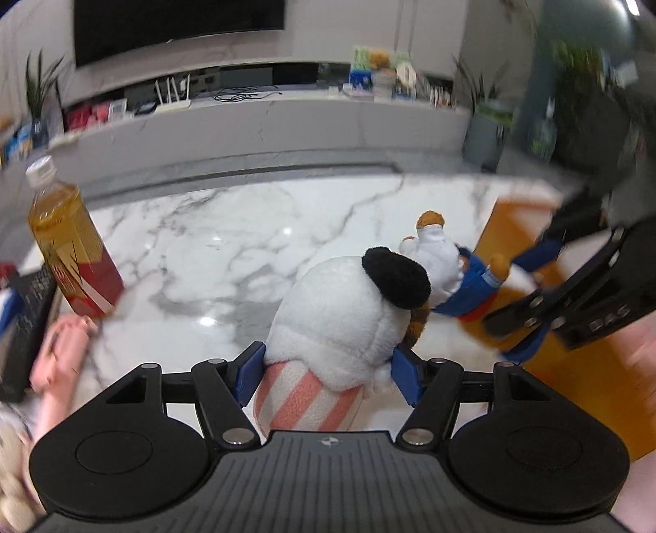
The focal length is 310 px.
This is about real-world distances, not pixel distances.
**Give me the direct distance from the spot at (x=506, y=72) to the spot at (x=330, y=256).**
241.4cm

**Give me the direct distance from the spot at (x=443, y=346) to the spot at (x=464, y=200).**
35.9cm

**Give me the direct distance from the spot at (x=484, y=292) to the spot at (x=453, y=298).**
2.1cm

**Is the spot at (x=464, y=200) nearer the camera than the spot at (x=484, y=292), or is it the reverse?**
the spot at (x=484, y=292)

